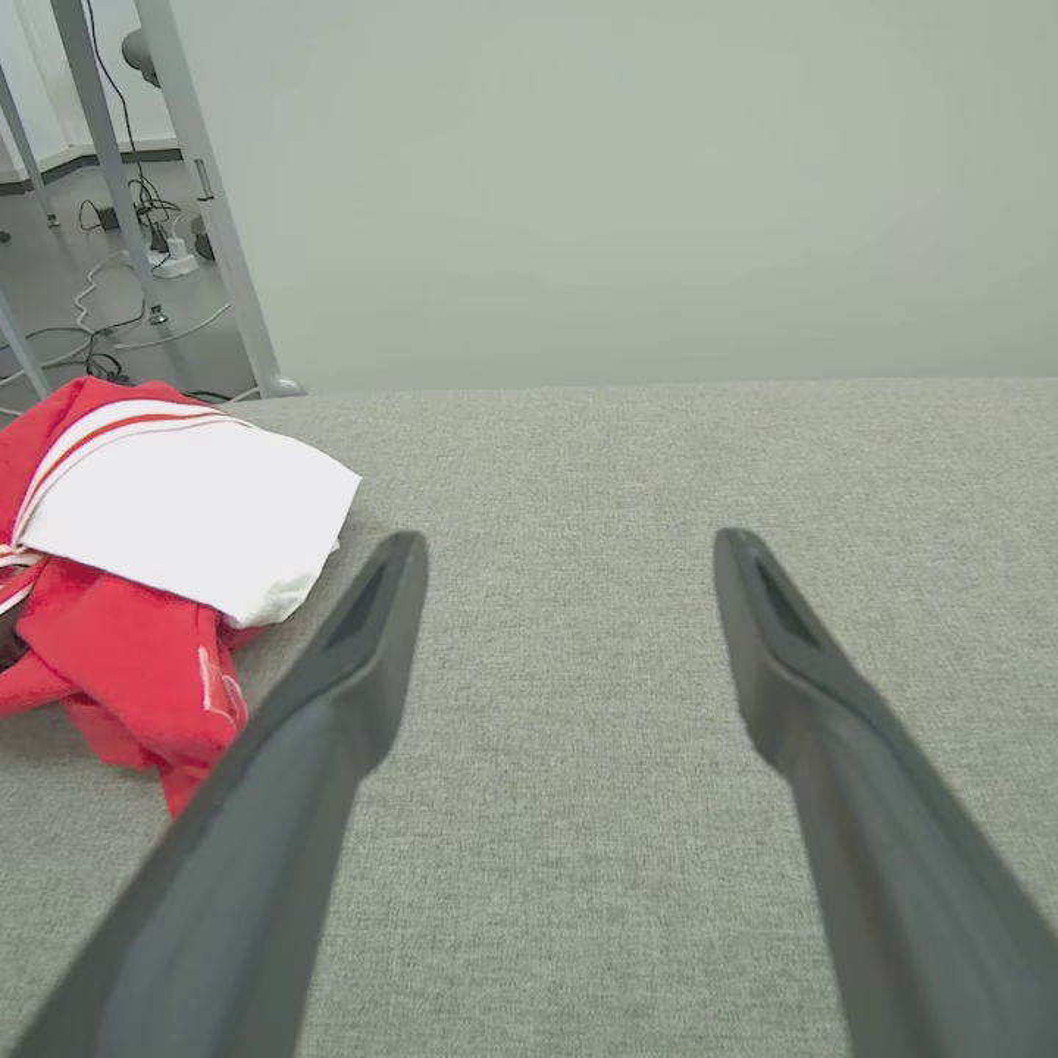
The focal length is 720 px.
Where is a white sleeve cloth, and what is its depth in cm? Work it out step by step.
Position in the image: (197, 509)
Opposite edges: (77, 461), (327, 557)
Size in the image = sqrt((327 - 77)**2 + (557 - 461)**2) = 268 px
True size ~ 10.2 cm
Distance = focal length * true size / size in the image = 720 * 10.2 / 268 = 27.4 cm
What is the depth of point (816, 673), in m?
0.079
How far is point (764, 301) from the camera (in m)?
0.647
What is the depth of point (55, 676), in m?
0.231
